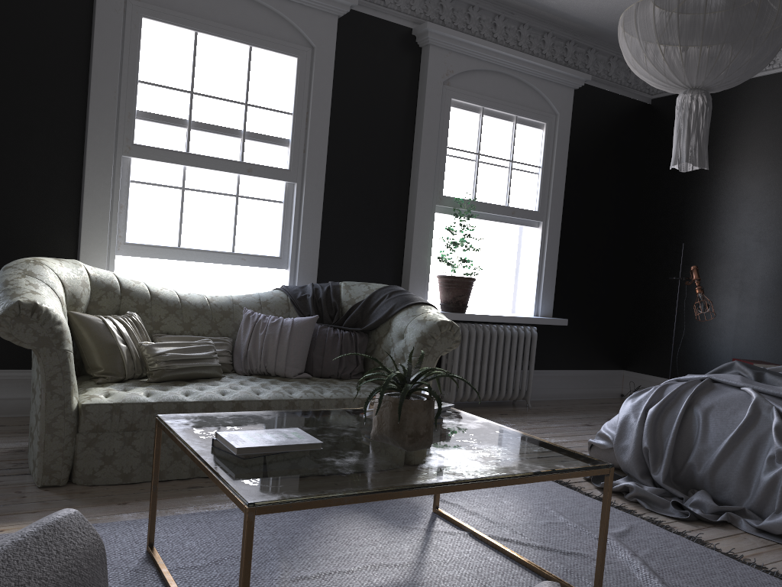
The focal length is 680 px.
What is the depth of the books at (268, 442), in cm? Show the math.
Endpoints: (219, 445), (320, 441)
True size ≈ 34.8 cm
Size in pixels = √((320 - 219)² + (445 - 441)²) = 101 px
Distance = focal length × true size / size in pixels = 680 × 34.8 / 101 = 234.3 cm
